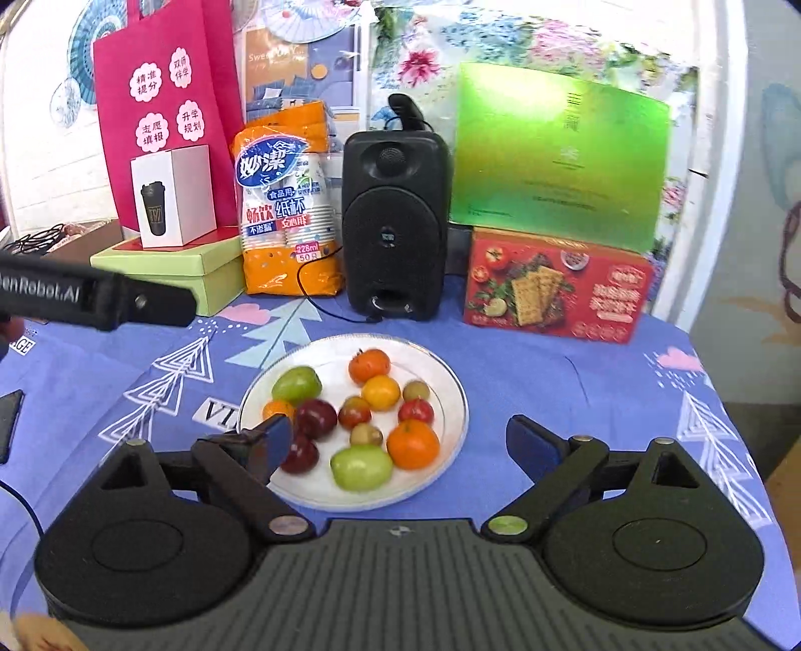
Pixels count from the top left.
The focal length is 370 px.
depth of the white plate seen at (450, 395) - 33 centimeters
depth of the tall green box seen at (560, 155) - 38 centimeters
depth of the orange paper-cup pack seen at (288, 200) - 46 centimeters
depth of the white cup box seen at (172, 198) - 44 centimeters
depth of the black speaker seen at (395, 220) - 40 centimeters
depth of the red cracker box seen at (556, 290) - 40 centimeters
